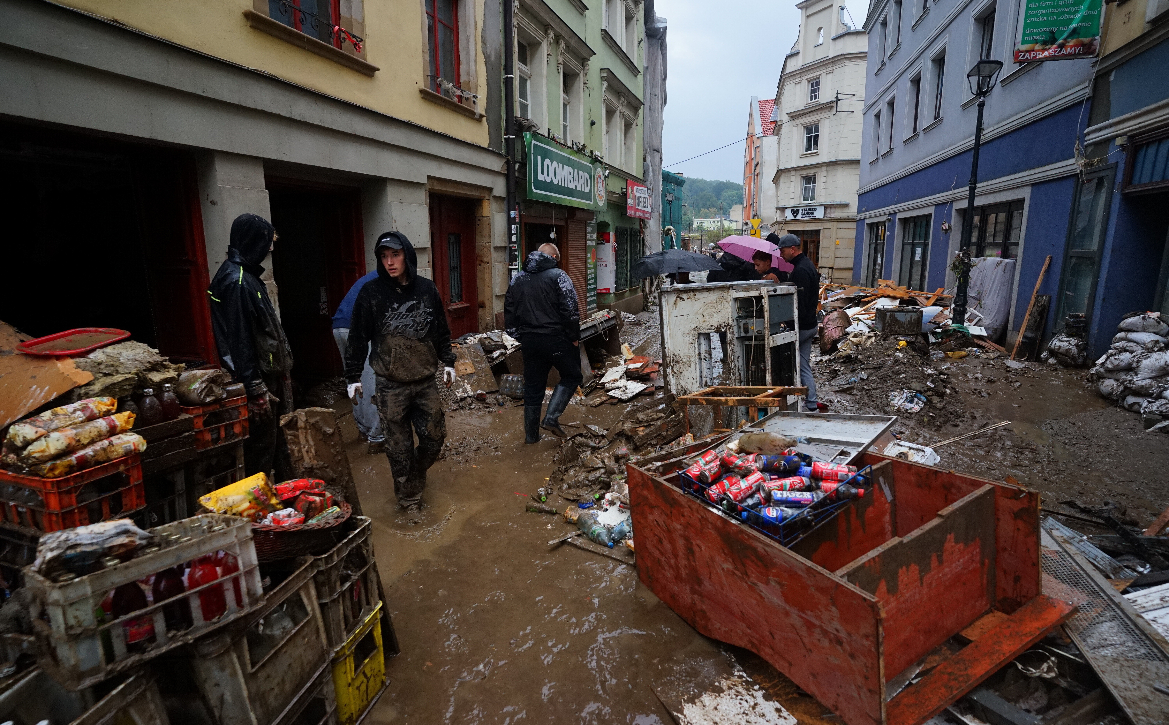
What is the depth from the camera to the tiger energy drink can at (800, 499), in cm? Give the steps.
Opposite edges: (771, 496), (823, 497)
Real size across the line of sight ≈ 25.1 cm
Size in the image = √((823 − 771)² + (497 − 496)²) = 52 px
Focal length ≈ 550 px
Distance from the camera = focal length × real size ÷ size in the image = 550 × 25.1 ÷ 52 = 265.5 cm
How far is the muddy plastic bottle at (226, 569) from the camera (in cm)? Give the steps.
Opposite edges: (217, 550), (241, 607)
Real size across the line of sight ≈ 19.7 cm
Size in the image = √((241 − 217)² + (607 − 550)²) = 62 px
Distance from the camera = focal length × real size ÷ size in the image = 550 × 19.7 ÷ 62 = 174.8 cm
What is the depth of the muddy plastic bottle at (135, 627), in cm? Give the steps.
Opposite edges: (119, 586), (144, 650)
Real size across the line of sight ≈ 19.9 cm
Size in the image = √((144 − 119)² + (650 − 586)²) = 69 px
Distance from the camera = focal length × real size ÷ size in the image = 550 × 19.9 ÷ 69 = 158.6 cm
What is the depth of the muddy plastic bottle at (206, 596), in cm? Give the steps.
Opposite edges: (193, 559), (221, 616)
Real size across the line of sight ≈ 19.5 cm
Size in the image = √((221 − 193)² + (616 − 559)²) = 64 px
Distance from the camera = focal length × real size ÷ size in the image = 550 × 19.5 ÷ 64 = 167.6 cm
